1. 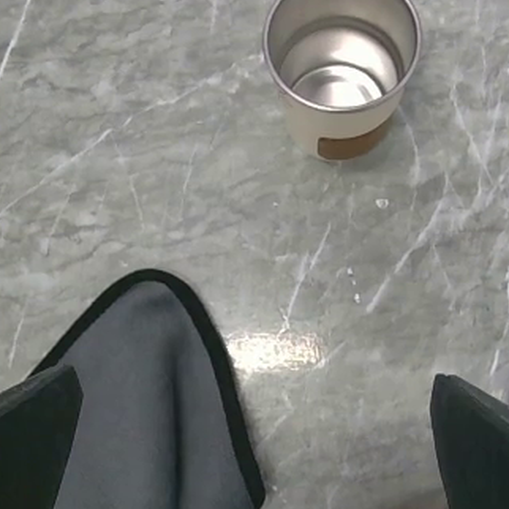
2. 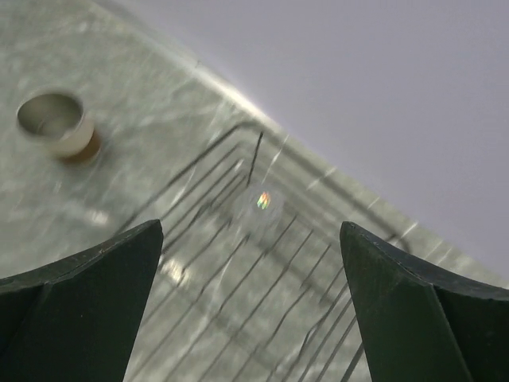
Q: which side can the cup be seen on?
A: left
